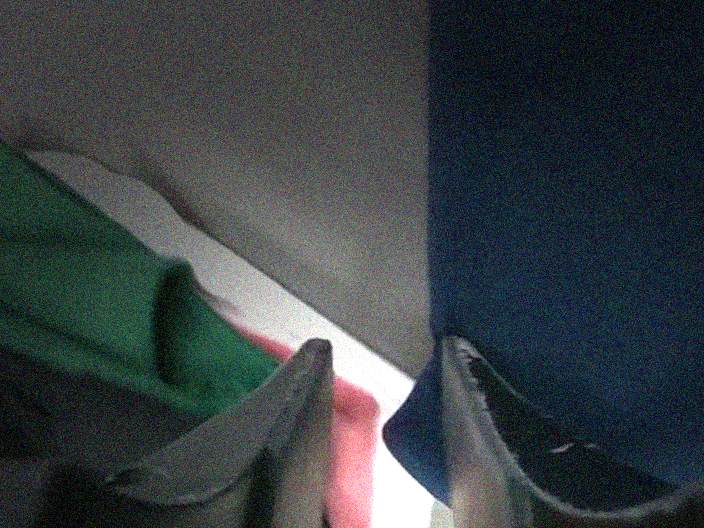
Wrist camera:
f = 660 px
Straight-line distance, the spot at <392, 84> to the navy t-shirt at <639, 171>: 48 millimeters.
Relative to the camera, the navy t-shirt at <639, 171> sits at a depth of 95 millimeters.
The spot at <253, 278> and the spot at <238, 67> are 60 millimeters apart.
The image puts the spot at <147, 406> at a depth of 136 millimeters.
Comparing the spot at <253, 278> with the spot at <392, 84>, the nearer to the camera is the spot at <392, 84>.
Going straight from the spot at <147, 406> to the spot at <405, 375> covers 62 millimeters.
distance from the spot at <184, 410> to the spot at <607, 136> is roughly 97 millimeters
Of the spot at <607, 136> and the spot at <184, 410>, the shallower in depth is the spot at <607, 136>.
